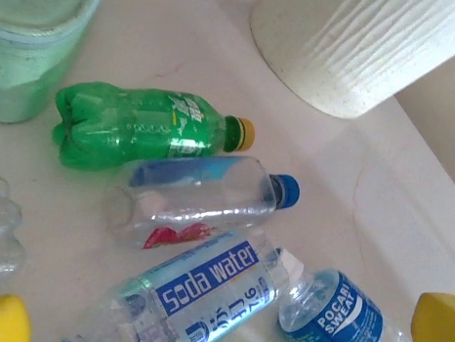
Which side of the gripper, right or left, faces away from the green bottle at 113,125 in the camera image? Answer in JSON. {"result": "right"}
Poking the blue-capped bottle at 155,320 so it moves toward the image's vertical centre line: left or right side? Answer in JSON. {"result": "left"}
